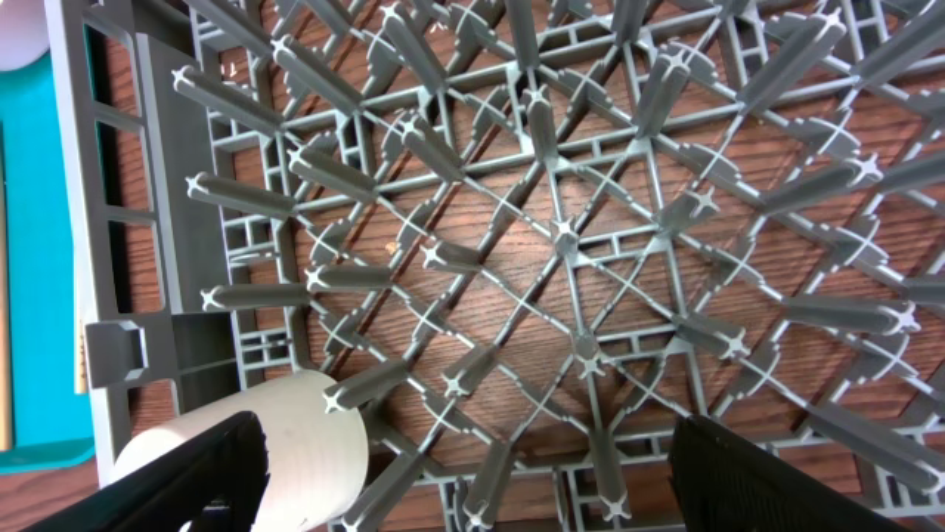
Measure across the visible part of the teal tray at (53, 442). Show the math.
True span: about 29.4 cm
Edges: (47, 53), (47, 467)
Span in pixels = 467 - 53 = 414 px
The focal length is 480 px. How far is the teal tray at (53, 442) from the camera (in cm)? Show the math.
Depth = focal length * true span / span in pixels = 480 * 29.4 / 414 = 34.1 cm
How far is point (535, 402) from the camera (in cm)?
26.0
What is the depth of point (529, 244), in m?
0.28
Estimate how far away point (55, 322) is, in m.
0.34
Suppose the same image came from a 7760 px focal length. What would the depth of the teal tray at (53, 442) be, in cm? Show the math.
Depth = focal length * true span / span in pixels = 7760 * 29.4 / 414 = 551.1 cm
